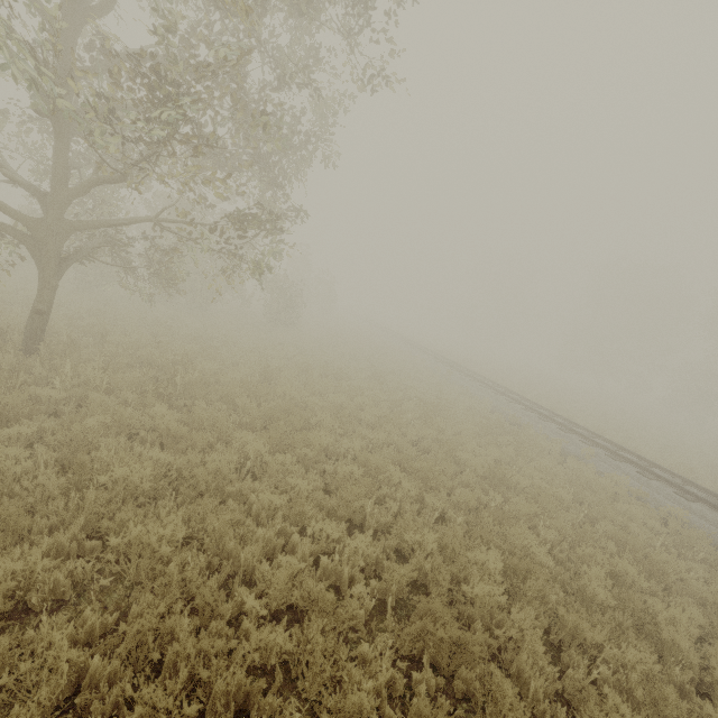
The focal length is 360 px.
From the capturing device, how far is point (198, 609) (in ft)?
13.6

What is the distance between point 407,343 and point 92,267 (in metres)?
24.1

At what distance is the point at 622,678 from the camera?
4.52 m

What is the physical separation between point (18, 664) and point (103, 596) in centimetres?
96

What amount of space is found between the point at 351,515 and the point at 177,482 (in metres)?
2.97

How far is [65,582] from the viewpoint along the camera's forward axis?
378cm

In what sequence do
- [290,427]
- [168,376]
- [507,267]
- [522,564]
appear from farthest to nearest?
[507,267] > [168,376] > [290,427] > [522,564]

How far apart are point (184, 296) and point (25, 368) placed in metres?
13.1

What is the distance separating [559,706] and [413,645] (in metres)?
1.74

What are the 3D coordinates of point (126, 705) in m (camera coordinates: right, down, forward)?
(-2.04, 3.04, 3.15)

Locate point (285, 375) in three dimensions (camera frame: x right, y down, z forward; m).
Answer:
(-2.70, 0.60, 13.18)

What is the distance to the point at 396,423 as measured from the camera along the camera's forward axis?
10609 millimetres

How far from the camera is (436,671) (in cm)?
425

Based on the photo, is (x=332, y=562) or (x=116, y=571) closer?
(x=116, y=571)

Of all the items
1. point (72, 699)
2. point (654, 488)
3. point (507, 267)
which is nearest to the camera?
point (72, 699)

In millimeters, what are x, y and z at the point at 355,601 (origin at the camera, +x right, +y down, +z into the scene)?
(-49, 3023, 4469)

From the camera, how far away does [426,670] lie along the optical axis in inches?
160

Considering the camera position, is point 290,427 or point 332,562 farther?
point 290,427

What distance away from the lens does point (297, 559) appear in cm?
500

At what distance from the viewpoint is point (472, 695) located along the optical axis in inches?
159

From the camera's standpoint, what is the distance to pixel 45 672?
2805 mm

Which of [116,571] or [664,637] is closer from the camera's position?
[116,571]
